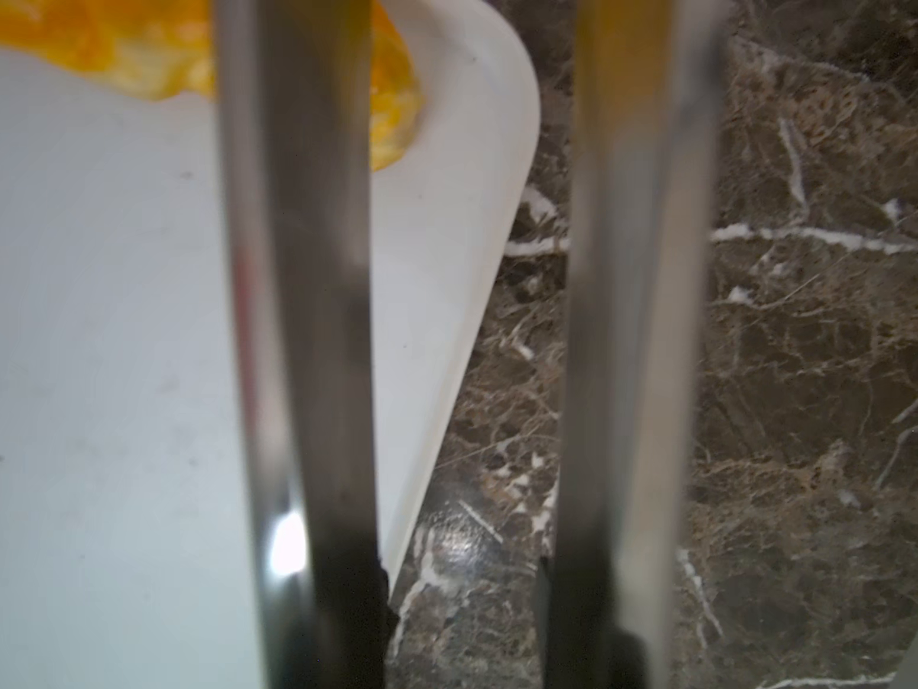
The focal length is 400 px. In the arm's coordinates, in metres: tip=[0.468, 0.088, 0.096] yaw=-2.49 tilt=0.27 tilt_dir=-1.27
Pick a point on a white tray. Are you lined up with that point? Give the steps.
White tray: pixel (75, 563)
Where the gripper would land: (447, 437)
Error right in the picture ≈ -0.160 m
Error up in the picture ≈ -0.049 m
Picture right, in the arm's axes = (cos(yaw), sin(yaw)) = (cos(-2.49), sin(-2.49)) = (-0.795, -0.606)
Picture up, in the arm's axes = (-sin(yaw), cos(yaw)) = (0.606, -0.795)
Move = error right * picture right + error up * picture up = -0.160 * (-0.795, -0.606) + (-0.049) * (0.606, -0.795) = (0.098, 0.136) m
New position = tip + move = (0.468, 0.088) + (0.098, 0.136) = (0.566, 0.224) m
Length of the move = sqrt(0.098^2 + 0.136^2) = 0.168 m
Lined up (within 0.02 m)? 0.168 >= 0.02, so no
